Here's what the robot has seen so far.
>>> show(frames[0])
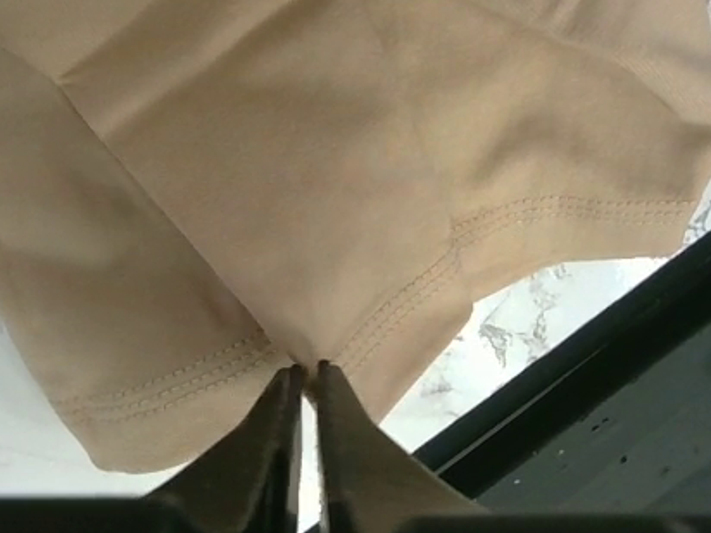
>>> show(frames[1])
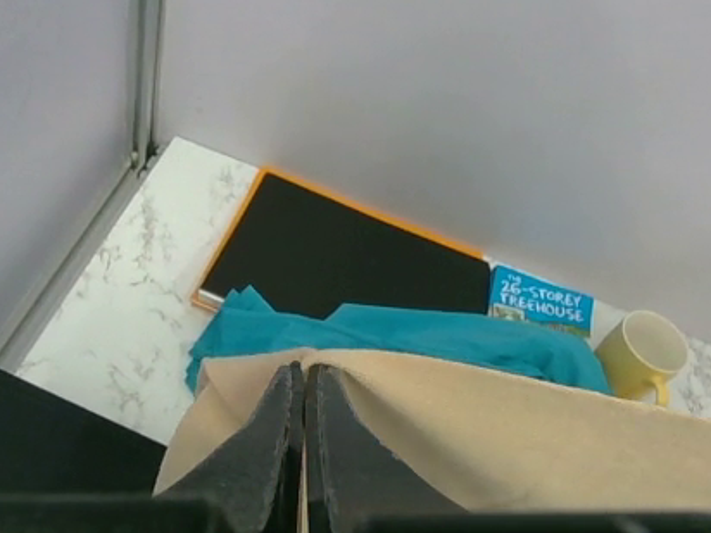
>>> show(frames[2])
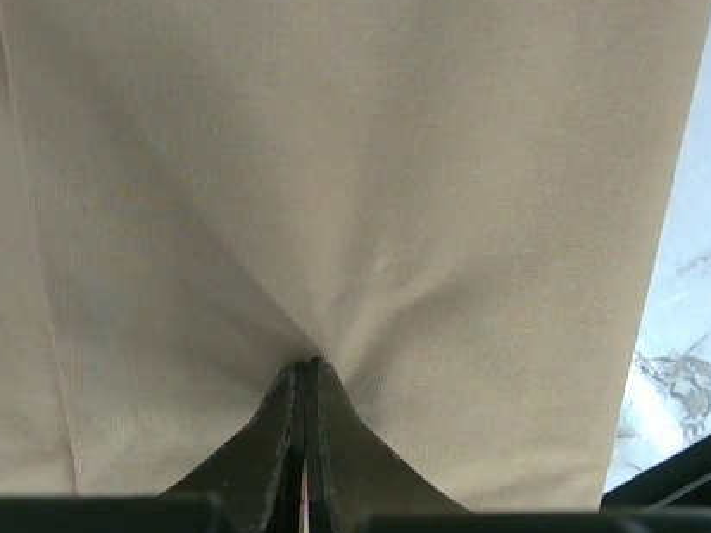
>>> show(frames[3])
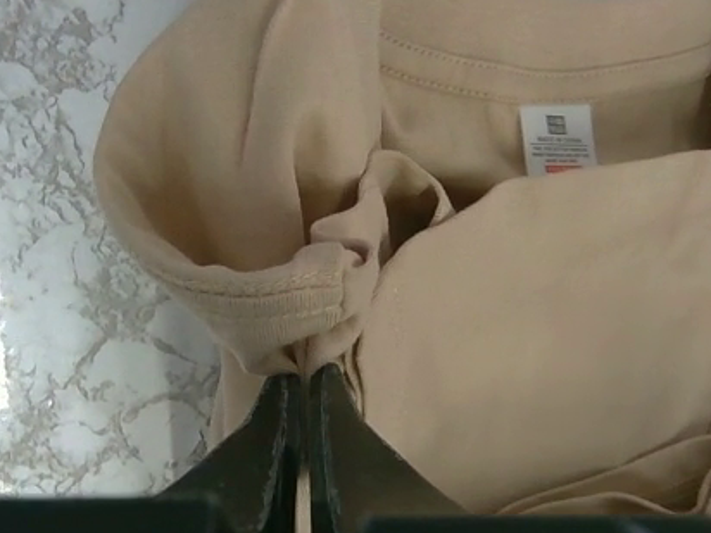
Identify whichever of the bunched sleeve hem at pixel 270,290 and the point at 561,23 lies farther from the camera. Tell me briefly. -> The point at 561,23, by depth.
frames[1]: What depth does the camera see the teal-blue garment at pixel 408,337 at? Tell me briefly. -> Around 72.5 cm.
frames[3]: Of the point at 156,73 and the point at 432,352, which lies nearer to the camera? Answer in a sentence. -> That would be the point at 156,73.
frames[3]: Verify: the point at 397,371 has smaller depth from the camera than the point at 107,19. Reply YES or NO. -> NO
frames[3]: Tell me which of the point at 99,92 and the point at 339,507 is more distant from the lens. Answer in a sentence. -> The point at 99,92 is further.
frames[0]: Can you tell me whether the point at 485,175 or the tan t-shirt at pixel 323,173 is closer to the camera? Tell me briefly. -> The tan t-shirt at pixel 323,173, it seems.
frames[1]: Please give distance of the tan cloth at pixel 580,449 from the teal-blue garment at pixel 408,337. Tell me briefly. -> About 53.2 cm apart.
